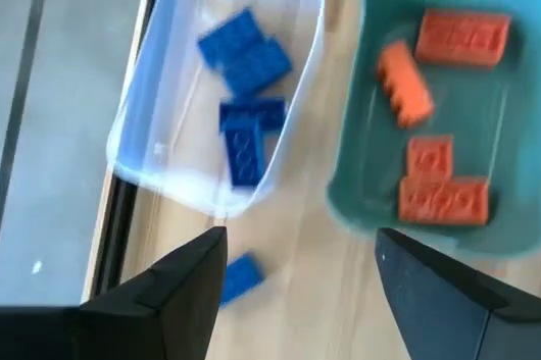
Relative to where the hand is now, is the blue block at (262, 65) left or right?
Pretty sure it's left.
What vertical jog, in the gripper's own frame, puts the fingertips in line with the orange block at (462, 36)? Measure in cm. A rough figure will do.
It's 8 cm up.
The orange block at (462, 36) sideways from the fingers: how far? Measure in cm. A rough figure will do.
Should be 14 cm to the right.
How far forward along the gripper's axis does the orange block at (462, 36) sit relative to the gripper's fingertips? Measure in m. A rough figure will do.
0.20 m more.
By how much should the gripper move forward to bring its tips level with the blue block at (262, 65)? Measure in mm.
Something like 226 mm.
